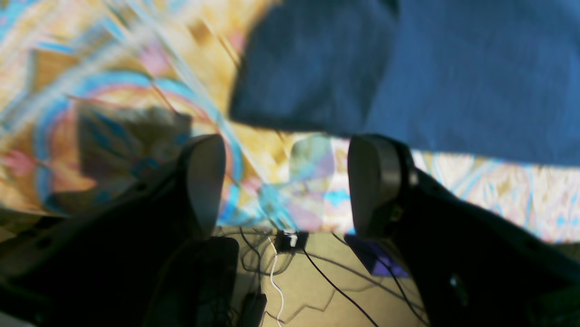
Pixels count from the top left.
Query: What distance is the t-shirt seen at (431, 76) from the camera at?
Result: That's 5.8 in.
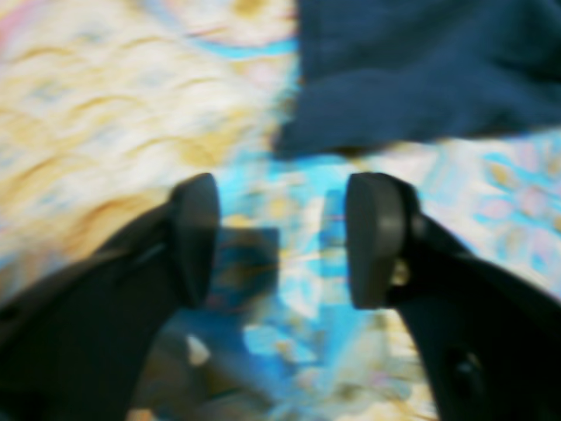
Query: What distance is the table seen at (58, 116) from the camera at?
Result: That's 5.1 in.
